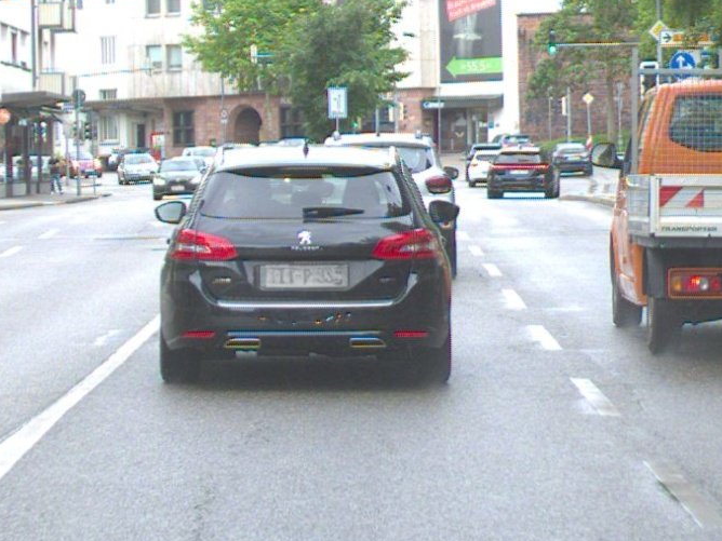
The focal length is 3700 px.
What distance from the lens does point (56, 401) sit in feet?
71.8

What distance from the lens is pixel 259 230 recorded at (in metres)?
21.4

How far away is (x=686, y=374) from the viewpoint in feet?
79.7

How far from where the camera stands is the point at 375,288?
21.4 meters

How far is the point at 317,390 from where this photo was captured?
2277 cm

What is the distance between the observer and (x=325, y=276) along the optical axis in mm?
21374

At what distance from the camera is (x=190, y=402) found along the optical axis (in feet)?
71.3

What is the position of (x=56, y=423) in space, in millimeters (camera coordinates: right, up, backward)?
(-1626, -812, -19902)

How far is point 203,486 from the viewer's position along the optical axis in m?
16.4

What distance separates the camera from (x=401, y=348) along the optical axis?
70.1ft

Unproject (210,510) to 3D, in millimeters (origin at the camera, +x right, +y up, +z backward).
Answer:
(-629, -996, -15574)
